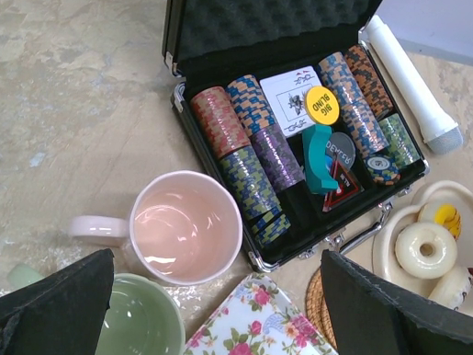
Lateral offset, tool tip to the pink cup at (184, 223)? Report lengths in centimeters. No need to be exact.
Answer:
Left 4 cm
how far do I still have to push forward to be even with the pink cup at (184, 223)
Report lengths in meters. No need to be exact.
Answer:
0.13 m
